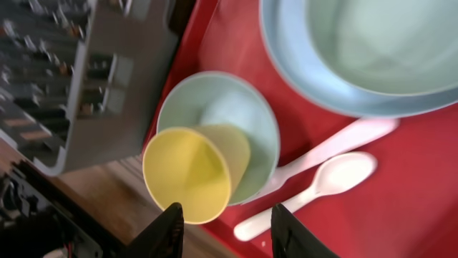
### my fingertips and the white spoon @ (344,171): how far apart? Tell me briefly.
149 millimeters from the fingertips.

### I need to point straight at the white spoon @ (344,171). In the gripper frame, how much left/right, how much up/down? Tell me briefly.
The gripper should go 103 millimeters right and 47 millimeters down.

